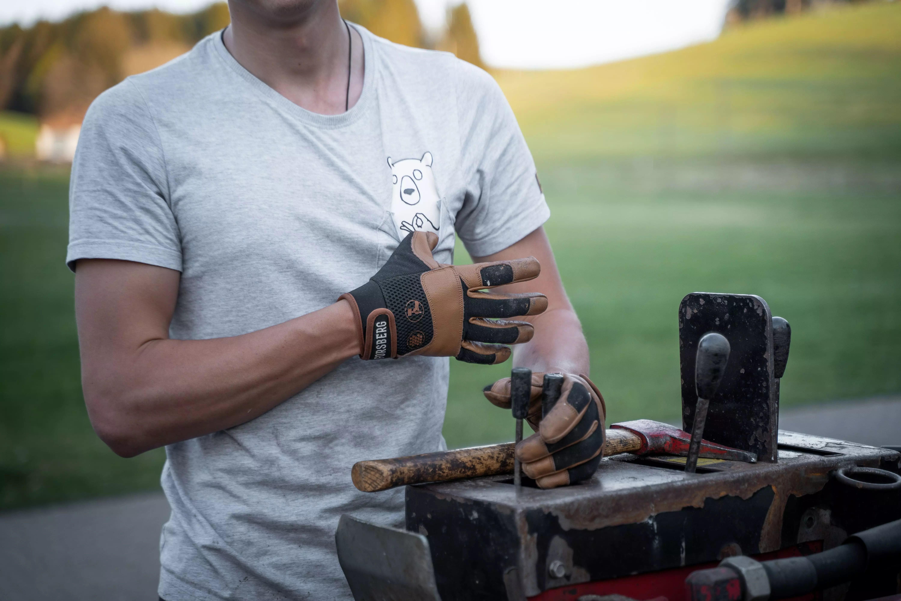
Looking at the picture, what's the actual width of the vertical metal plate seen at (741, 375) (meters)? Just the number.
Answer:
0.09
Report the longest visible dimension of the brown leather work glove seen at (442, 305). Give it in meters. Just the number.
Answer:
0.21
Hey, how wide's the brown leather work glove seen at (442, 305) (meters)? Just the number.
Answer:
0.12
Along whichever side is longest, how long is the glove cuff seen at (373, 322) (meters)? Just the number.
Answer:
0.08
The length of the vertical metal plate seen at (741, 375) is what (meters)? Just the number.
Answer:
0.17
